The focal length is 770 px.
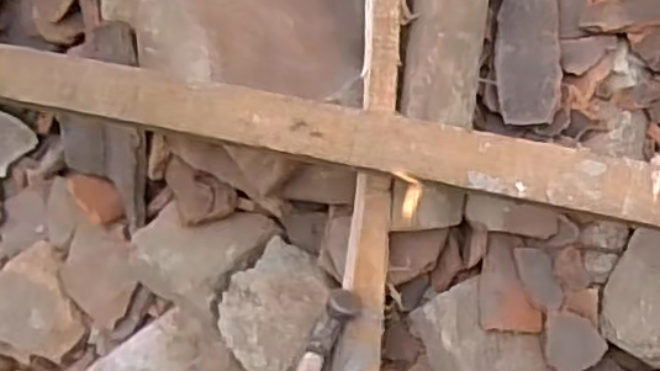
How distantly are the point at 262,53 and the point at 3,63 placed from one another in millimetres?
179

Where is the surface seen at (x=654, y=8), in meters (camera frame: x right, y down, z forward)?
(0.253, -0.139, 0.579)

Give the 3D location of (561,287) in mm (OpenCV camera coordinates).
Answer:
(181, 80, 575)

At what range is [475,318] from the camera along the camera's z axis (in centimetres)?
57.6

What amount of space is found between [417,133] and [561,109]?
0.523ft

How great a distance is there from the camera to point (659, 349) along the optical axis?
1.737 ft

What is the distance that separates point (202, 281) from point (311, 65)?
20.7 cm

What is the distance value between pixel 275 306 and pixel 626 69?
13.53 inches

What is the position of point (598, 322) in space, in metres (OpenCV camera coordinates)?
(0.210, 0.107, 0.568)

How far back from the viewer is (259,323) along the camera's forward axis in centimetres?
63.9

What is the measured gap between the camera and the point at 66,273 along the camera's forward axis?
0.804 metres

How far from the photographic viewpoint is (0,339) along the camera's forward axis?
32.03 inches

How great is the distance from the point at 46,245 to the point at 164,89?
1.120 feet

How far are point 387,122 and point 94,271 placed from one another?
411 millimetres

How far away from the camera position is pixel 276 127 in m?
0.517

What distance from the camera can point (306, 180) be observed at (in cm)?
62.9

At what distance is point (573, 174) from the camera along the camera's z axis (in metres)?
0.455

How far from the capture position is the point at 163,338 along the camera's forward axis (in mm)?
739
